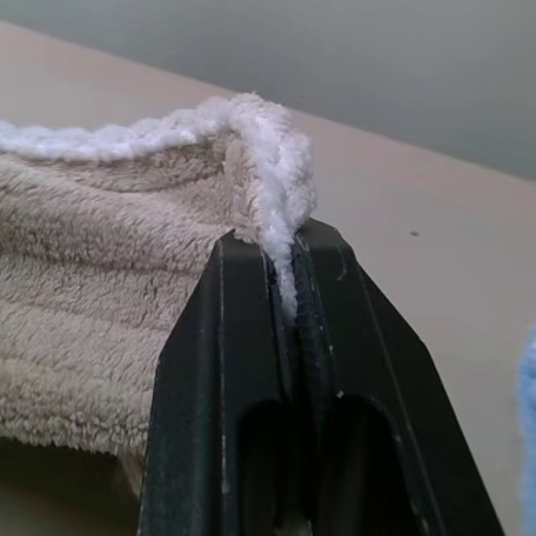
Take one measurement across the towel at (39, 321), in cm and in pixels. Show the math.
True span ≈ 6.1 cm
Edges: (33, 443), (50, 129)
Span in pixels = √((50 - 33)² + (443 - 129)²) = 314 px
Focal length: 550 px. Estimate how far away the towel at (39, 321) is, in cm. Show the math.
Depth = focal length · true span / span in pixels = 550 · 6.1 / 314 = 10.7 cm
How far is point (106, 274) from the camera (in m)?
0.11
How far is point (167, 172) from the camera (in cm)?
11.0
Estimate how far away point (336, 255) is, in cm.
7.7
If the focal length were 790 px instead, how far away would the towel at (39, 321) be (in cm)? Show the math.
Depth = focal length · true span / span in pixels = 790 · 6.1 / 314 = 15.3 cm
